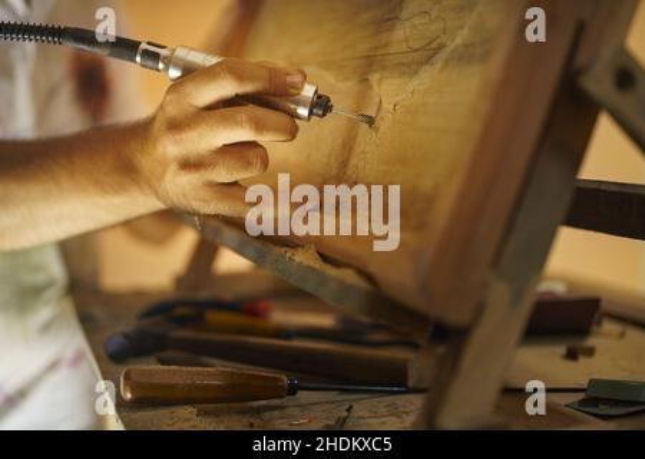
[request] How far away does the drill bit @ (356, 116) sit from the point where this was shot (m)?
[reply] approx. 0.79 m
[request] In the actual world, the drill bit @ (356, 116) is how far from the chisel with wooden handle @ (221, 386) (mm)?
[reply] approx. 221 mm
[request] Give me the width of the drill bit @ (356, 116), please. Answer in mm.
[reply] approx. 5 mm
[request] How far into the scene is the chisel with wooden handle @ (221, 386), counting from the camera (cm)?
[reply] approx. 81 cm
